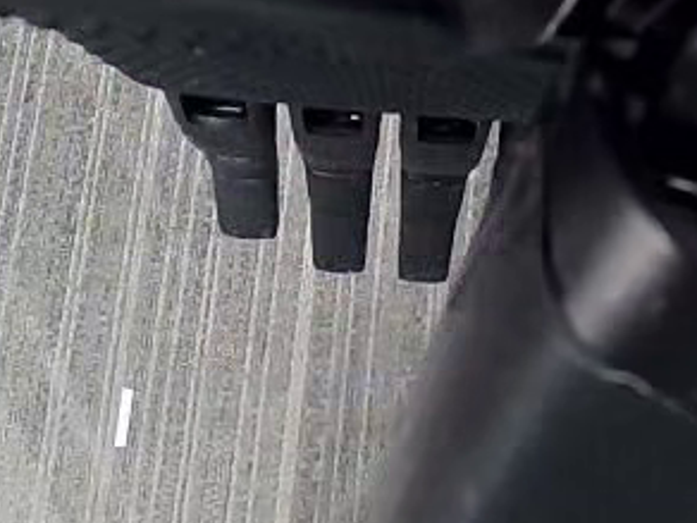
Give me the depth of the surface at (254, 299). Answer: roughly 65.0 centimeters
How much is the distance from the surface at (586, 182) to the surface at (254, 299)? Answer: roughly 61.3 centimeters
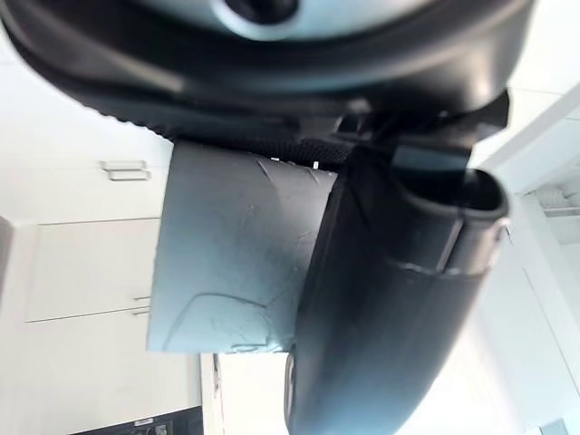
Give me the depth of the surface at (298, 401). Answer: roughly 7.3 centimeters
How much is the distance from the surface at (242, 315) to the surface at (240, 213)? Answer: roughly 2.9 centimeters
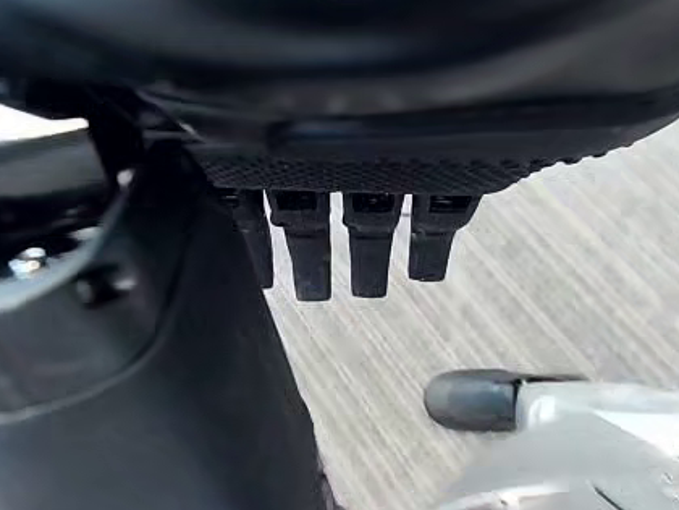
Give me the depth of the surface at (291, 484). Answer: roughly 8.4 centimeters
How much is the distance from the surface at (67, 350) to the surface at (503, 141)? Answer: roughly 6.2 centimeters
